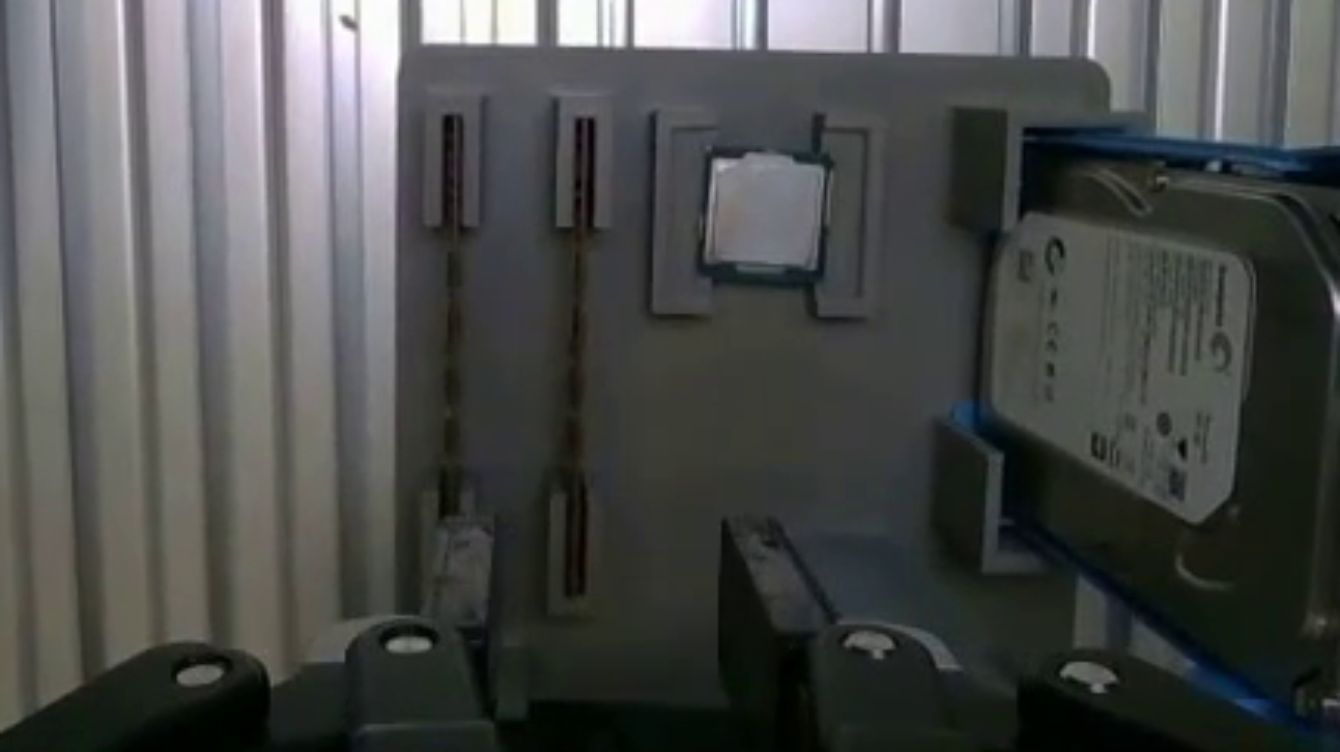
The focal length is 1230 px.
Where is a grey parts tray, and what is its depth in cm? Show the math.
Position in the image: (785, 396)
Edges: (399, 369), (971, 381)
Size in pixels = sqrt((971 - 399)^2 + (381 - 369)^2) = 572 px
Actual size ≈ 16.9 cm
Distance = focal length * actual size / size in pixels = 1230 * 16.9 / 572 = 36.3 cm
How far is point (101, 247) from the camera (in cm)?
36.1
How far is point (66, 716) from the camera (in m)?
0.099
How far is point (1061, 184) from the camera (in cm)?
31.4
